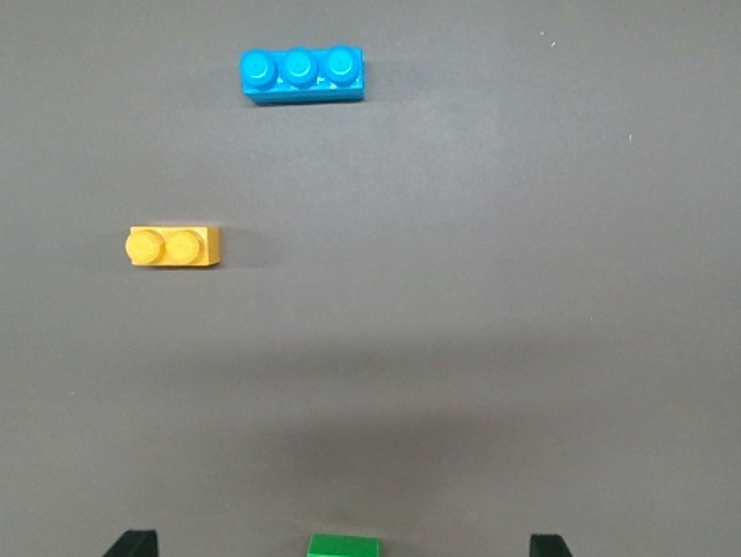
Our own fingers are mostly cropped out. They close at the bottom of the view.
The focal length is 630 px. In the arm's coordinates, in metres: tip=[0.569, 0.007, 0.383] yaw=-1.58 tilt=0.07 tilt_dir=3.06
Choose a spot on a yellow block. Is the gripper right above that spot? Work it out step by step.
Yellow block: at (173, 246)
Where the gripper would land: (377, 308)
Offset right in the picture ≈ -0.159 m
Offset up in the picture ≈ 0.060 m
Picture right, in the arm's axes = (cos(yaw), sin(yaw)) = (cos(-1.58), sin(-1.58)) = (-0.009, -1.000)
Picture up, in the arm's axes = (-sin(yaw), cos(yaw)) = (1.000, -0.009)
Move = offset right × picture right + offset up × picture up = -0.159 × (-0.009, -1.000) + 0.060 × (1.000, -0.009) = (0.061, 0.158) m
New position = tip + move = (0.569, 0.007) + (0.061, 0.158) = (0.630, 0.165) m
Distance to move = √(0.061² + 0.158²) = 0.169 m
Lined up (within 0.02 m)? 0.169 ≥ 0.02, so no
